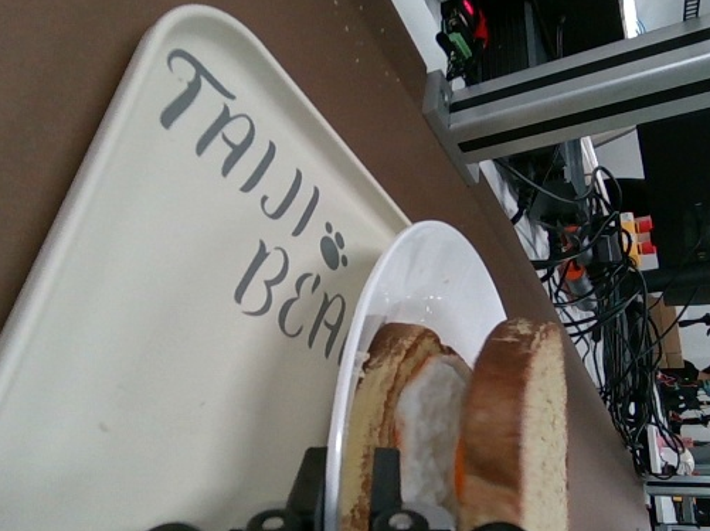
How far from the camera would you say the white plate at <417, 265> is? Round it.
24 cm
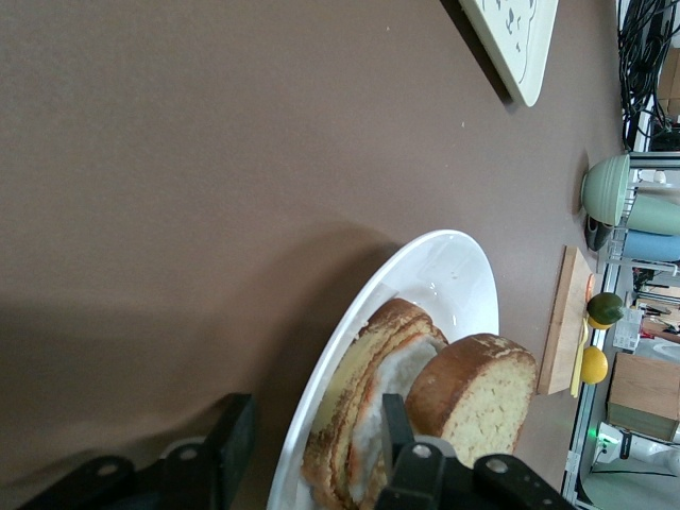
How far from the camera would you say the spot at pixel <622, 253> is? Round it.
96 cm
